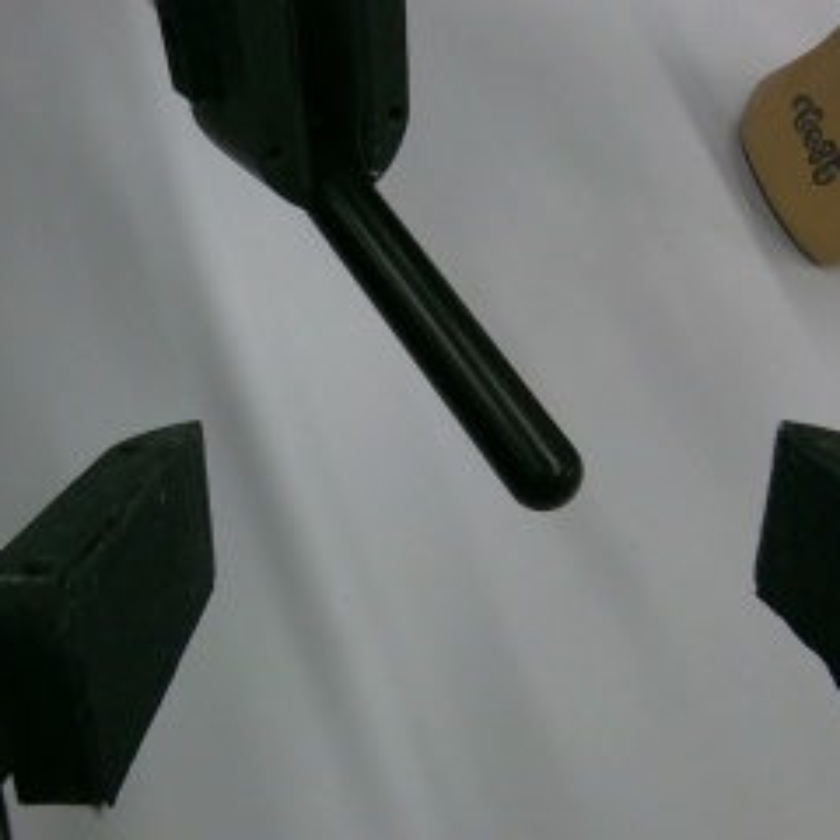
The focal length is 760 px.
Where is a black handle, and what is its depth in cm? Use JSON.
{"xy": [530, 453], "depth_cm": 11.4}
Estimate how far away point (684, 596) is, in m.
0.22
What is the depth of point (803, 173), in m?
0.26
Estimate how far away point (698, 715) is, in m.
0.21
